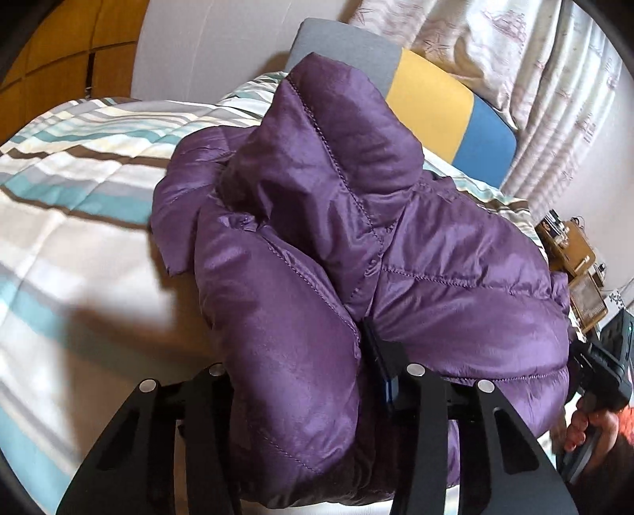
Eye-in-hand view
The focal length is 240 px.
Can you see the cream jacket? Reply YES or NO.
NO
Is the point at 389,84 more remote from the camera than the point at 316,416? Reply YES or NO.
YES
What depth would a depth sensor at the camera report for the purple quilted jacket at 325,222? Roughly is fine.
It's 103mm away.
